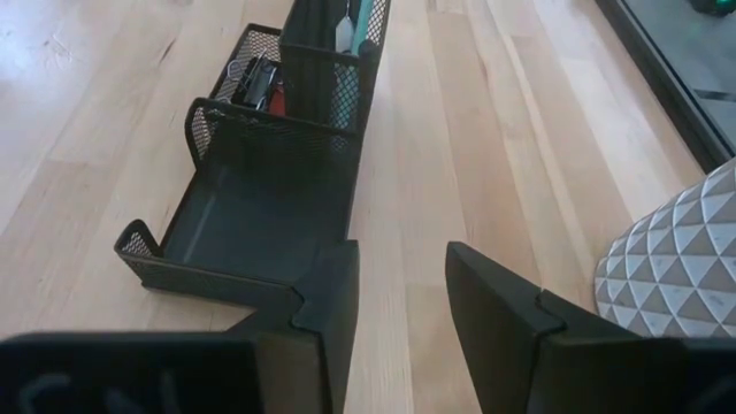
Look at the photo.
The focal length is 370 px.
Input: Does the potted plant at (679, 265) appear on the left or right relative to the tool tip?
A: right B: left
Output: A
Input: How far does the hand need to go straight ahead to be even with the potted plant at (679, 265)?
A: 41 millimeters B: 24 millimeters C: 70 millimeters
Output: C
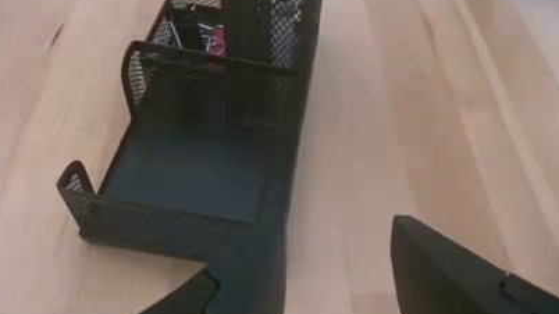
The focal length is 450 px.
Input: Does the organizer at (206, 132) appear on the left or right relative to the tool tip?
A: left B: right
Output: A
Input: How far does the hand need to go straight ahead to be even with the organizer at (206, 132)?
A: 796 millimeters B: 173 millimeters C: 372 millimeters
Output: B
